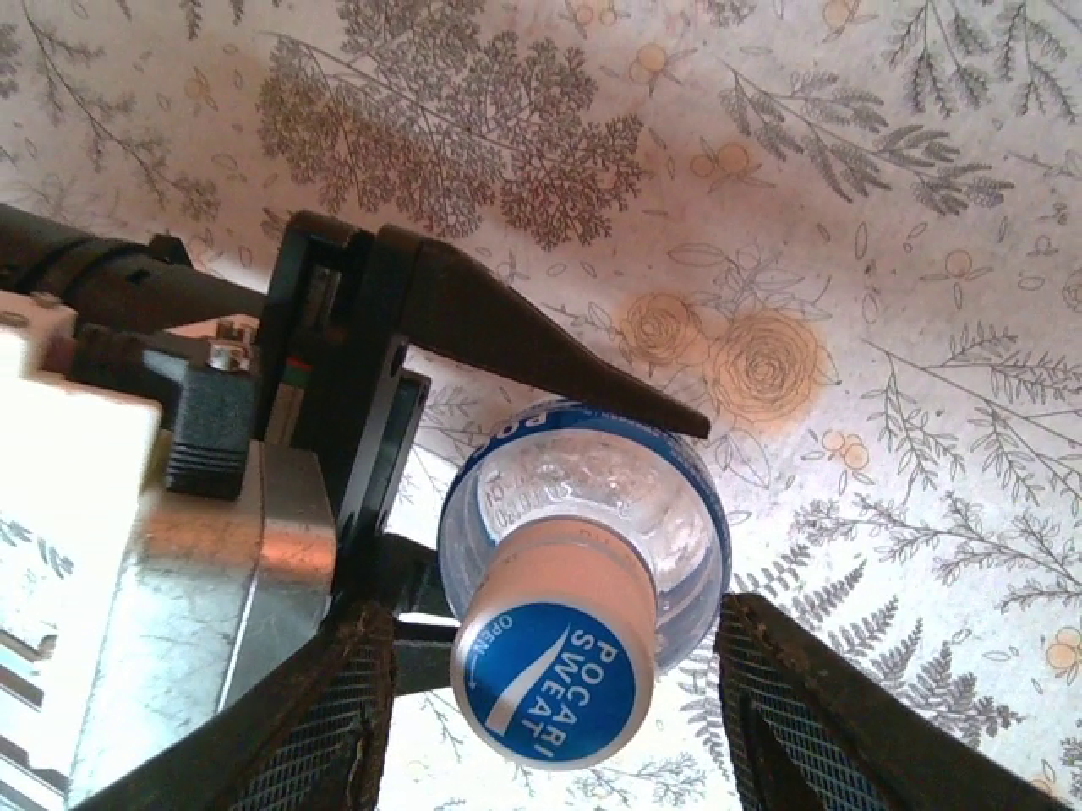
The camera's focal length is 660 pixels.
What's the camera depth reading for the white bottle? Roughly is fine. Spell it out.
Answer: One hundred twelve millimetres.
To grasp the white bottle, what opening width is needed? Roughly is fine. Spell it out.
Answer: Fifty-nine millimetres.
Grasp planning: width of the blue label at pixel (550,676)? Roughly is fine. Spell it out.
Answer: Twenty-four millimetres.
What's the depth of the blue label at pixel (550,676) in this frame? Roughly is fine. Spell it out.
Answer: Ninety-three millimetres.
